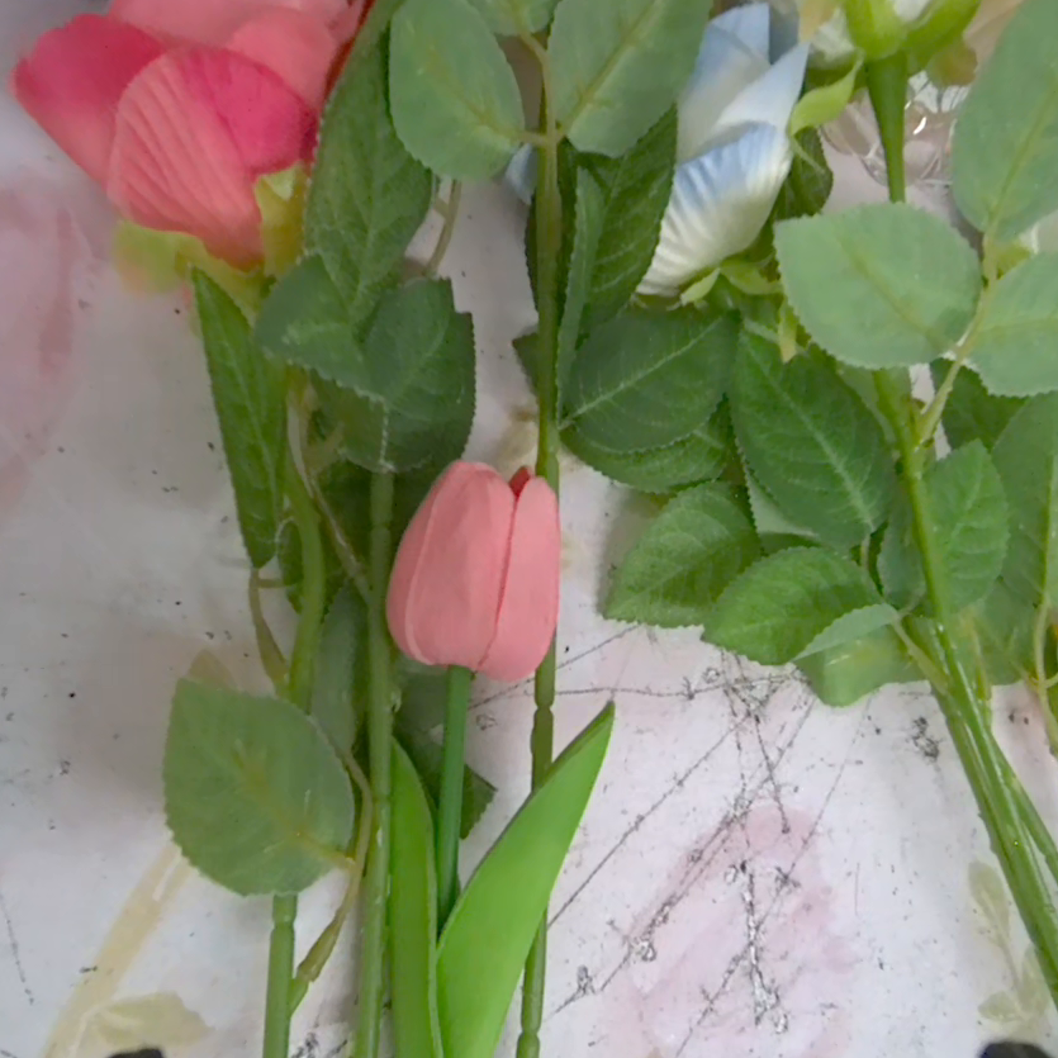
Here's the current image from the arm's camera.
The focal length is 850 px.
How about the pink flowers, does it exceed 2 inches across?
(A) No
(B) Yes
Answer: (A) No
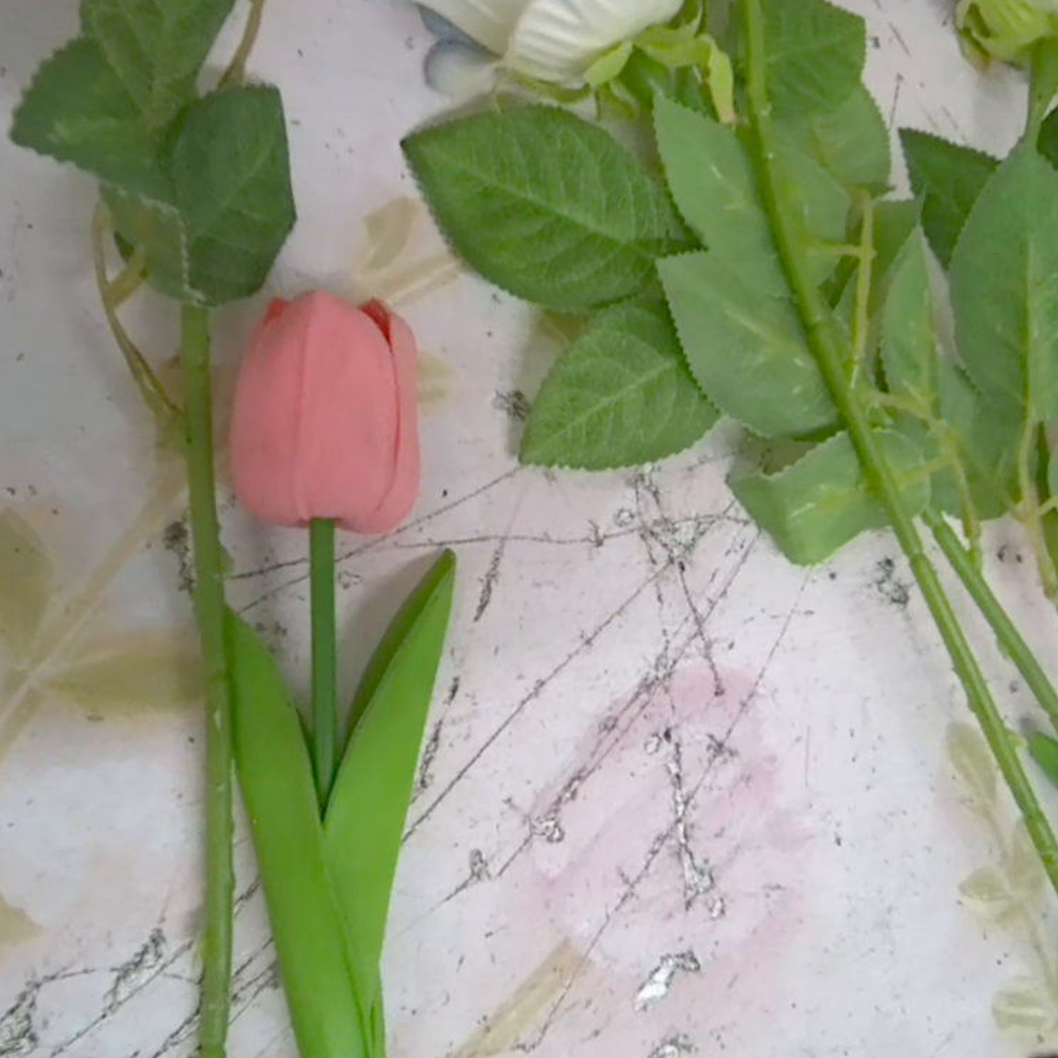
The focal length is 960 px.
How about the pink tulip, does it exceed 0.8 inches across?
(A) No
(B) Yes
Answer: (B) Yes
